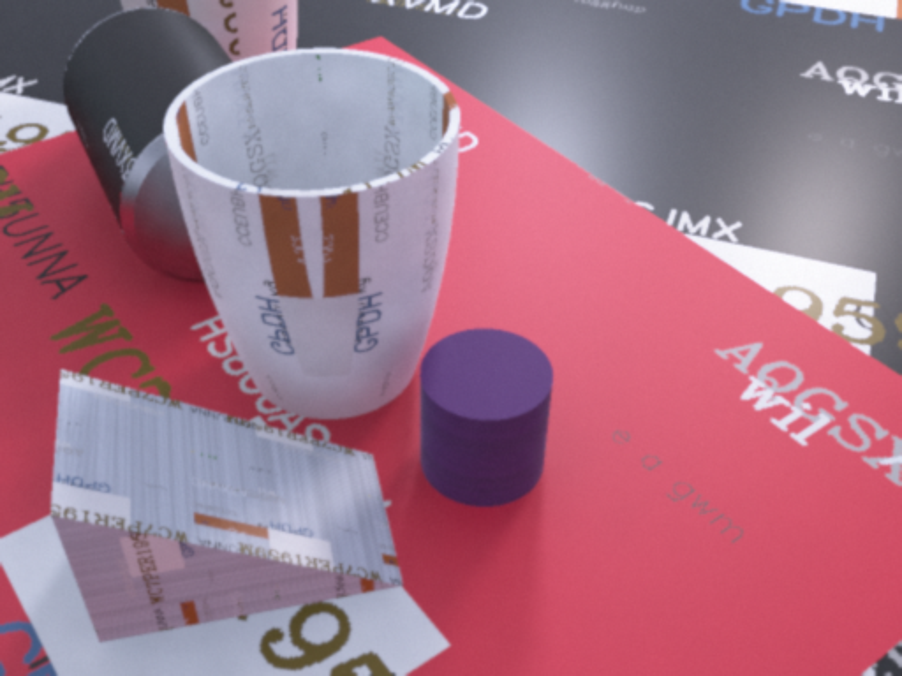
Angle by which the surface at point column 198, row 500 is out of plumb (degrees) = 57
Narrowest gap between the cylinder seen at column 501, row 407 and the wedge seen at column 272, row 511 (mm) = 15
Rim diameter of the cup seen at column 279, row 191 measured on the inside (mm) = 84
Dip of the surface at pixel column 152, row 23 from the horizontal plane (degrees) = 6
